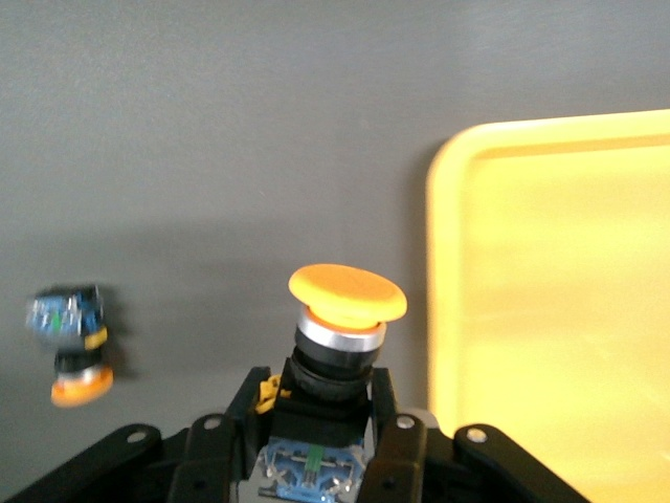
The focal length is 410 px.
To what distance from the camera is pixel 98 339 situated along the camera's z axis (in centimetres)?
29.1

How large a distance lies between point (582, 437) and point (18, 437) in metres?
0.475

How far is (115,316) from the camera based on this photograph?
0.306 m

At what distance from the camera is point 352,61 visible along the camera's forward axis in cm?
25.3

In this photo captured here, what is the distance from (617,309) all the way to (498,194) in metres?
0.132

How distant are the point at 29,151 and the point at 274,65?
0.175 meters

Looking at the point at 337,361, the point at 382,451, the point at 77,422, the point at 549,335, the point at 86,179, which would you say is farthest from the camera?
the point at 77,422

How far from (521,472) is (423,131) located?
21.6 cm

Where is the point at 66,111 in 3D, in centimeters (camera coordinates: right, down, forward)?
(-17.7, -9.2, 26.2)

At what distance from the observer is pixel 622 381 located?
32.0 cm

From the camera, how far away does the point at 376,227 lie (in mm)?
284

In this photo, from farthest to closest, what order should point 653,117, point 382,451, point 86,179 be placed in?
point 86,179, point 653,117, point 382,451

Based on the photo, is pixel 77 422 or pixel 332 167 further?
pixel 77 422

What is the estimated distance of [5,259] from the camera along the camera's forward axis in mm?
293

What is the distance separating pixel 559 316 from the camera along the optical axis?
30.2cm

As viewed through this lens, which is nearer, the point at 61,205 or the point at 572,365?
the point at 61,205

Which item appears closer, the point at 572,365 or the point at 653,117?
the point at 653,117

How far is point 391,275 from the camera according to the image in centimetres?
29.5

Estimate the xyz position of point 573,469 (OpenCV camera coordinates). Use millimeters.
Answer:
(204, 188, 348)

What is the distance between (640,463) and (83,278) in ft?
1.571

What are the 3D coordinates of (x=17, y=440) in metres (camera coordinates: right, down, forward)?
(-0.271, 0.158, 0.340)

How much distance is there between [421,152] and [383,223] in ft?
0.177

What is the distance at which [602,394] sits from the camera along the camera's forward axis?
32.4 cm
